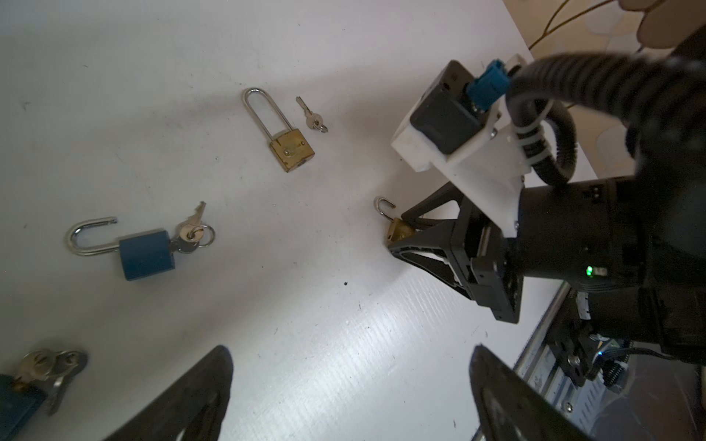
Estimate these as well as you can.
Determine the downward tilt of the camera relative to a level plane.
roughly 62 degrees
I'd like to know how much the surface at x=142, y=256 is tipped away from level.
roughly 2 degrees
